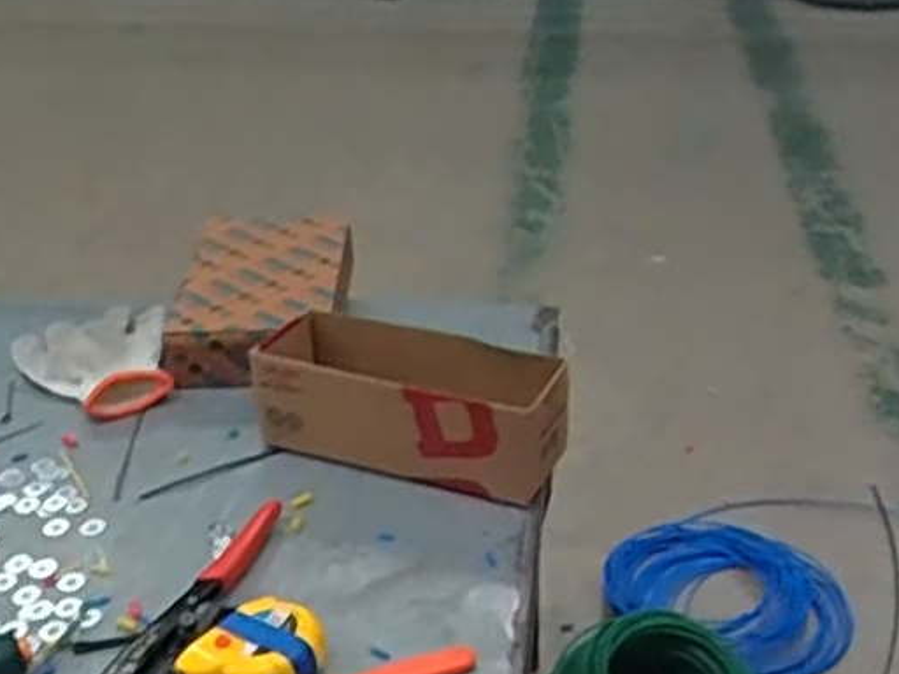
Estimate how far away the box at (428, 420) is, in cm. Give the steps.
Edge pixels: (250, 368), (566, 438)
Actual span ≈ 24.5 cm
Apparent span = √((566 - 250)² + (438 - 368)²) = 324 px
Focal length ≈ 1160 px
Distance from the camera = focal length · actual span / apparent span = 1160 · 24.5 / 324 = 87.7 cm
